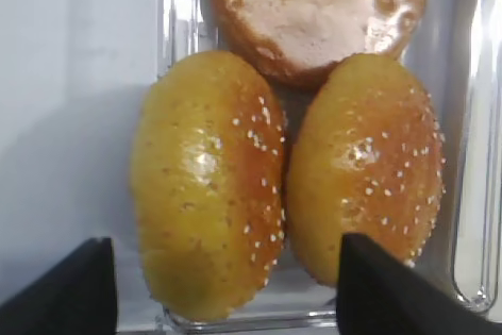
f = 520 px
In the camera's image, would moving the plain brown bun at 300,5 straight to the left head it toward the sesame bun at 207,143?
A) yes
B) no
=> A
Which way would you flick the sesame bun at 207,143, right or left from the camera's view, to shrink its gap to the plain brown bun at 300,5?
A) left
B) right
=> B
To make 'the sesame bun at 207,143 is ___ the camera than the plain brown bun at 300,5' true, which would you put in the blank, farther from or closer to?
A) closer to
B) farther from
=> A
